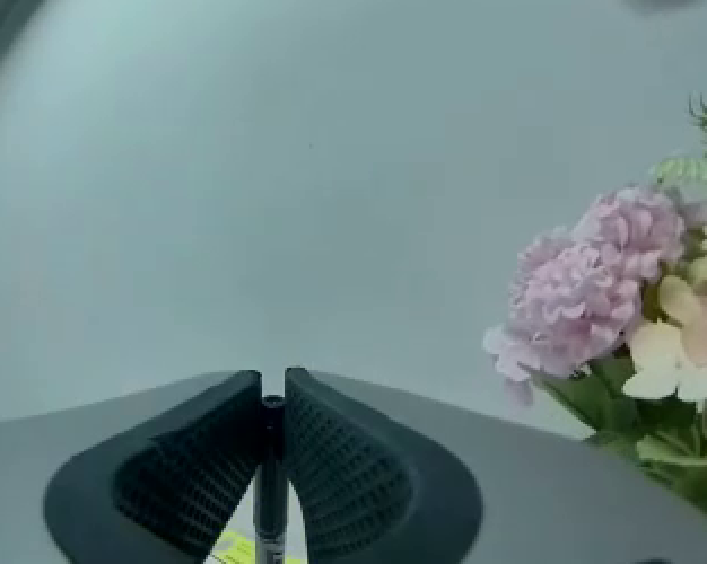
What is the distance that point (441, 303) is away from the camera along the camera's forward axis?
1.043ft

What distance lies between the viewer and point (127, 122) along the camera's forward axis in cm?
44.0

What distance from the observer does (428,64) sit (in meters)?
0.306

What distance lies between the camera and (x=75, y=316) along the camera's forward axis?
1.607 ft

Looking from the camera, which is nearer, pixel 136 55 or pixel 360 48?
pixel 360 48

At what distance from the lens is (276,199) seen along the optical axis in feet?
1.190

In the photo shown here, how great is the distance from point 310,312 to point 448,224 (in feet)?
0.523

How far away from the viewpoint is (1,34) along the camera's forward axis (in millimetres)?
783

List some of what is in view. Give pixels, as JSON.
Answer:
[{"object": "marker", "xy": [269, 526]}]

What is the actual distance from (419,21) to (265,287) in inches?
13.33

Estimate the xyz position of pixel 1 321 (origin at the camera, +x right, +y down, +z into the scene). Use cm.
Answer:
(-88.9, 16.4, 61.5)

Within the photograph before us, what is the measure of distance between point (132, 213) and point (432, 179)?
1.394ft

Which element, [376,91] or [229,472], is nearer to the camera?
[229,472]

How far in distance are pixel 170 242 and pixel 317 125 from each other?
0.252m

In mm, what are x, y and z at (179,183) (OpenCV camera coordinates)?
(-233, -127, 406)

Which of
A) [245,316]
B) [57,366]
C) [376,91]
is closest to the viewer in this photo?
[376,91]

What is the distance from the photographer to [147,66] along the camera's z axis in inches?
16.72

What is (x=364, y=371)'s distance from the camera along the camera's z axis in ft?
1.119
